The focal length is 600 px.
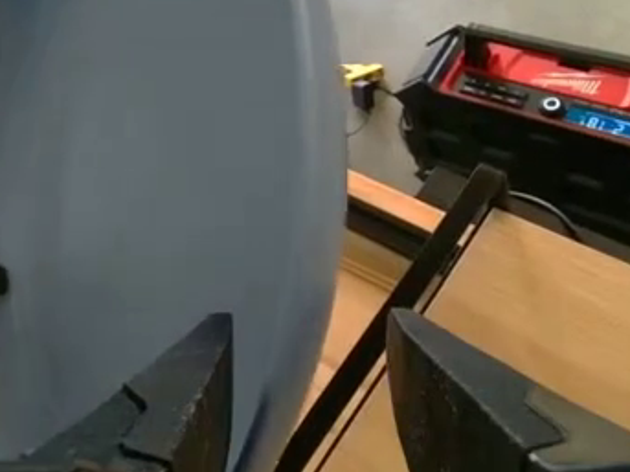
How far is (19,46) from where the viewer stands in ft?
0.714

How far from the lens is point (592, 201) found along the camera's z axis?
3.514 ft

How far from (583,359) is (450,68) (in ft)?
2.993

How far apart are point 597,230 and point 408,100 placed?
0.415 m

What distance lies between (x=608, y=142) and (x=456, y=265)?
0.792 m

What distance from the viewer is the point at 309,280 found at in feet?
0.321

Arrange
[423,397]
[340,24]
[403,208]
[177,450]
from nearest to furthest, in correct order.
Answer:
[177,450]
[423,397]
[403,208]
[340,24]

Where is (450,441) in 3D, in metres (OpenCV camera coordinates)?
(0.018, 0.027, 0.080)

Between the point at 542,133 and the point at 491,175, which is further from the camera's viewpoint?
the point at 542,133

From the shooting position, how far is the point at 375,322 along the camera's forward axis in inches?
9.39

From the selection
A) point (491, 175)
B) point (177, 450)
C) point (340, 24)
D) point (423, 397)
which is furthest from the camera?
point (340, 24)

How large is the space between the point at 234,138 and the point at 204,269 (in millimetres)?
33

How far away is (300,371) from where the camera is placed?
0.343 ft

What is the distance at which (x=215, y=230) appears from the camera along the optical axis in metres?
0.142

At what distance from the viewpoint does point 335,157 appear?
0.100 metres

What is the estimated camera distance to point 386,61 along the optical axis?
1.680 metres

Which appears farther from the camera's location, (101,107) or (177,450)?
(101,107)

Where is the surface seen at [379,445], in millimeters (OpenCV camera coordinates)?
(26, 87, 250)

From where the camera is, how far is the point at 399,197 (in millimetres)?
460

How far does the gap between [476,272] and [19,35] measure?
0.214 m

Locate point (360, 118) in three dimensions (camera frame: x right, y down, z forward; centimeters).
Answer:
(11.8, -31.3, 160.4)

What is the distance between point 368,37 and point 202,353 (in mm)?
1767

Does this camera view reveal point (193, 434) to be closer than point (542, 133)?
Yes
